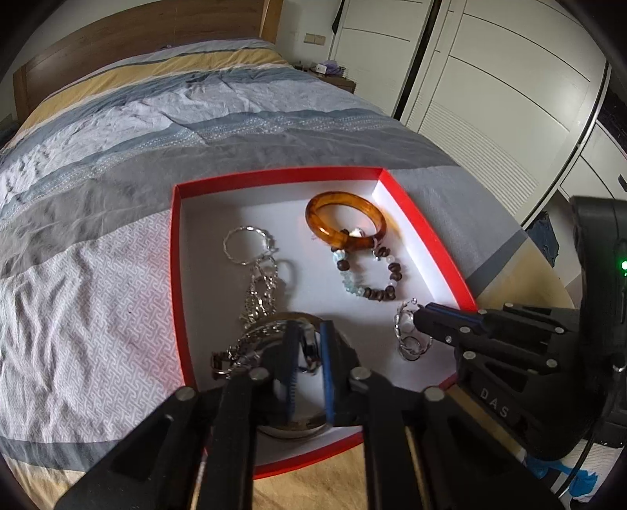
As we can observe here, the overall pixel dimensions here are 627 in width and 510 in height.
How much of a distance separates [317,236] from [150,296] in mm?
143

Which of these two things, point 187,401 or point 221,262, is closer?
point 187,401

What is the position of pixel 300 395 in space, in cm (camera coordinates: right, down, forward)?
(-0.6, 8.3, 13.6)

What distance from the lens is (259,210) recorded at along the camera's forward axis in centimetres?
21.3

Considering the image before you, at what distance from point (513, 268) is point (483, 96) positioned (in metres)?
1.005

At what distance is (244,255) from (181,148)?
0.710 feet

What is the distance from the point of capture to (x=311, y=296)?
17.8 cm

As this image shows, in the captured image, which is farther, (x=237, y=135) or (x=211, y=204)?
(x=237, y=135)

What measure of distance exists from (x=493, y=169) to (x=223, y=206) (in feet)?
3.777

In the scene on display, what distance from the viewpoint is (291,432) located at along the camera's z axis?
116mm

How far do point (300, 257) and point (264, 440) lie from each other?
0.139 metres

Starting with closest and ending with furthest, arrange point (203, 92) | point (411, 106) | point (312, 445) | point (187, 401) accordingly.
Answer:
point (187, 401)
point (312, 445)
point (203, 92)
point (411, 106)

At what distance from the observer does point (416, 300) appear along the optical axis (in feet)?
0.637

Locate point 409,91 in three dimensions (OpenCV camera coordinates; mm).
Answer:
(562, -975, 1022)

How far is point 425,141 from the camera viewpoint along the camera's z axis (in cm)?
45.3

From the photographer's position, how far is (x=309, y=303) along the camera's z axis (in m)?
0.175

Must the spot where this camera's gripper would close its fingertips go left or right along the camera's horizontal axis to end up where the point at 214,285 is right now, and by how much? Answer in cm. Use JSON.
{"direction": "left", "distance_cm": 7.0}

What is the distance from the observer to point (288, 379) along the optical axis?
0.257ft

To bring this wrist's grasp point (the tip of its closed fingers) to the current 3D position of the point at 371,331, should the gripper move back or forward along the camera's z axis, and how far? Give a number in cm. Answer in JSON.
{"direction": "forward", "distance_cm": 4.1}

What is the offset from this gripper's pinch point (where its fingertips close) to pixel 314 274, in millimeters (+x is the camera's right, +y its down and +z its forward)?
(4, -26, 59)

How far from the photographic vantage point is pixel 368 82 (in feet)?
3.973

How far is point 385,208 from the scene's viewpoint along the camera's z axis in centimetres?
24.3

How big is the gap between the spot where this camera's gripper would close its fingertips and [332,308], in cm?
4.9

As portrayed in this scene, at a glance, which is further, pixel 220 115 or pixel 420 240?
pixel 220 115

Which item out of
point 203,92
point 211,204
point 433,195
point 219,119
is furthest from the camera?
point 203,92

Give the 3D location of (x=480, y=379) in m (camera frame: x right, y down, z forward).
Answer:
(0.080, 0.054, 0.083)

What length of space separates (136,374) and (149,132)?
0.394 metres
